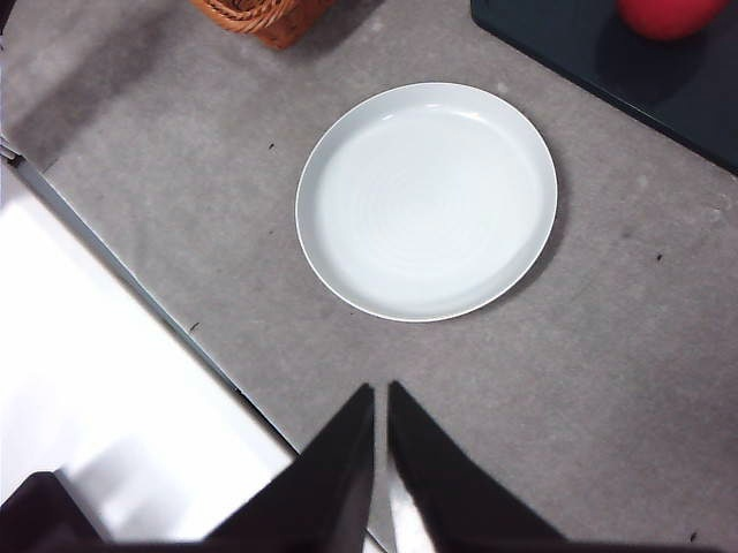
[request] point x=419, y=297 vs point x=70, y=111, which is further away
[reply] Point x=70, y=111 is further away.
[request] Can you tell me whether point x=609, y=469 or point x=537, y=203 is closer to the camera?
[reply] Going with point x=609, y=469.
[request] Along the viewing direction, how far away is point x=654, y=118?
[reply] 362 millimeters, roughly.
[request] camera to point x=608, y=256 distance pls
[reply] Roughly 347 millimeters.
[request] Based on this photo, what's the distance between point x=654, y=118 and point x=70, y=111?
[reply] 494 millimeters or so.
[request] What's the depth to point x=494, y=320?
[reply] I'd estimate 349 millimeters.
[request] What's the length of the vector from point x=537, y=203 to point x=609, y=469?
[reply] I get 174 millimeters.
